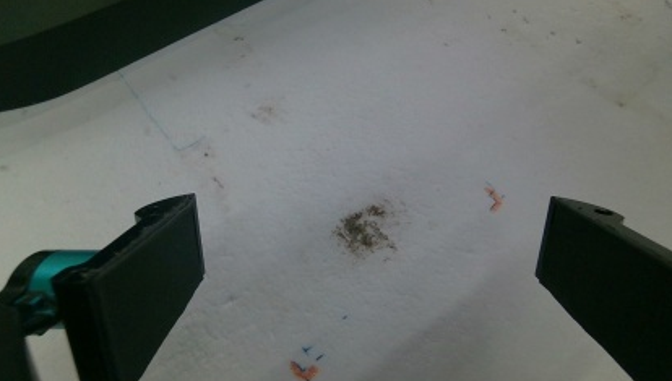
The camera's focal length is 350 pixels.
The estimated distance from the brown stain @ 364,231 to the surface at 254,151 is 6.1 centimeters.
The estimated distance from the surface at 458,122 to the surface at 632,250 is 10.8 centimeters.
The estimated distance from the surface at 432,271 to the surface at 439,203 is 2.9 centimeters.
